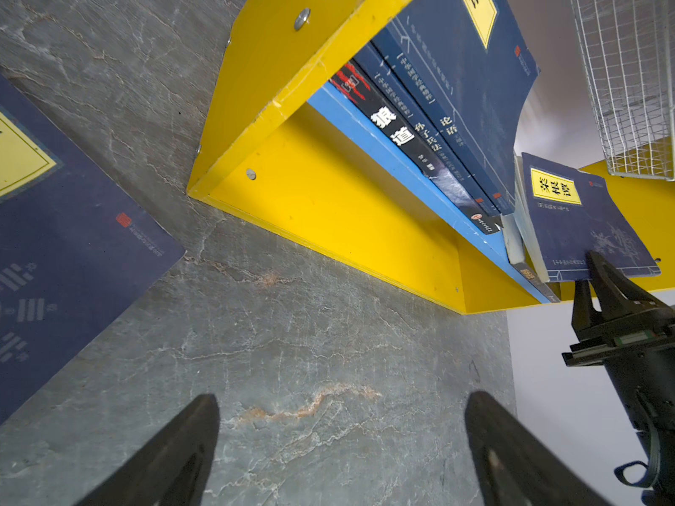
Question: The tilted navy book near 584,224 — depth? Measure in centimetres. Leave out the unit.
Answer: 32.8

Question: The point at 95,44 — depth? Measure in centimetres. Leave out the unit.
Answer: 19.9

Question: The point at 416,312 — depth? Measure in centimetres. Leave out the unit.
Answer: 42.8

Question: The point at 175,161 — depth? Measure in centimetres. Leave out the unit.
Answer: 22.0

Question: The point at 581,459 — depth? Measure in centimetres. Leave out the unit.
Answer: 60.2

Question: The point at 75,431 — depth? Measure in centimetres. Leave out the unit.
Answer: 14.9

